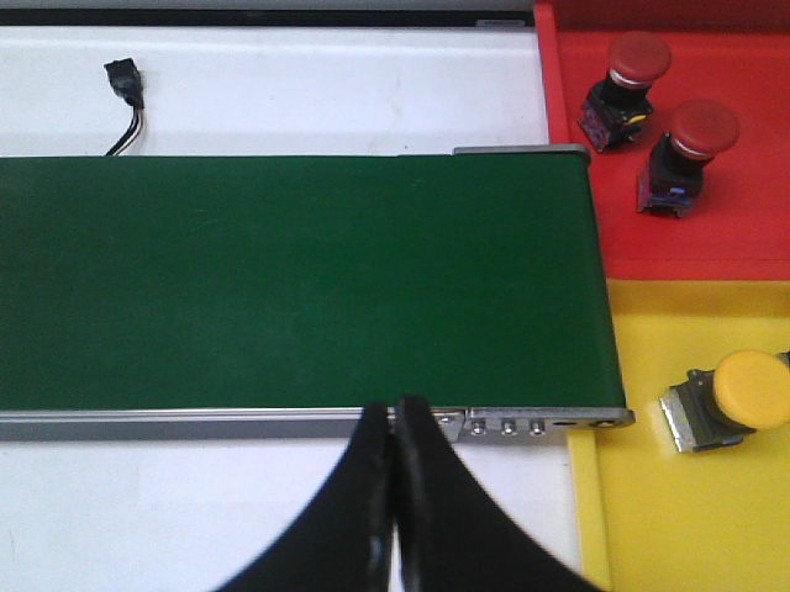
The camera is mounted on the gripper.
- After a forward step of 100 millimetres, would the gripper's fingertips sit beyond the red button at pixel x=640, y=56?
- No
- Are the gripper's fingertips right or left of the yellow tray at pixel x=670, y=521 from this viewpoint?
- Left
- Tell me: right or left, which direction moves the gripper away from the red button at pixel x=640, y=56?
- Left
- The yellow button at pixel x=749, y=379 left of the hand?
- No
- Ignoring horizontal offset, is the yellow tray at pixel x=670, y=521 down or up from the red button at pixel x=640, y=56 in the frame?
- Down
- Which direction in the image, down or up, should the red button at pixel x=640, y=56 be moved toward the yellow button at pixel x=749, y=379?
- Down
